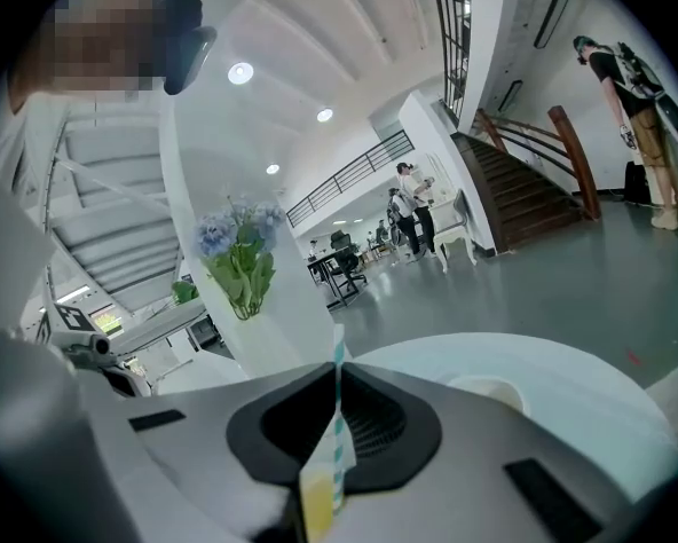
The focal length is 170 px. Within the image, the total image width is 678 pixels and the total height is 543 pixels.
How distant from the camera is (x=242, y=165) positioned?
410 millimetres

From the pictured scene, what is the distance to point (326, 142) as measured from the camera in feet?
15.048

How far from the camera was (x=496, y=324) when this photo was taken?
797 millimetres

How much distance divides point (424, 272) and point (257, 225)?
238.8 centimetres

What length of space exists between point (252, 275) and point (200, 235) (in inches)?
2.65

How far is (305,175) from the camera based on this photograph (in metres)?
5.270

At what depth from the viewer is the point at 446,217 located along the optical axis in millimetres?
2065

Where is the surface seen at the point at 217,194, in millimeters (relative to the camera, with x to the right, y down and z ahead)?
(-283, -181, 336)

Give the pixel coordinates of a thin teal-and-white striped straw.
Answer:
(338, 416)

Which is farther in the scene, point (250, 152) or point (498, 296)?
point (498, 296)

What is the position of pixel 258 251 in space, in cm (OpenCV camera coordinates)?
(-9.3, -2.3, 18.8)

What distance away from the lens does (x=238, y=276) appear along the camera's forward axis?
168 millimetres

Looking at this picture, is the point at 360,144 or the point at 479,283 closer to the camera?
the point at 479,283

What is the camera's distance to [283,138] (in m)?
4.347

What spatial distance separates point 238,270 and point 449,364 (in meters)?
0.327

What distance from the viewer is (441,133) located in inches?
53.94

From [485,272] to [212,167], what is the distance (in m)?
2.003

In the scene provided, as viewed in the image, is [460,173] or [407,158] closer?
[460,173]
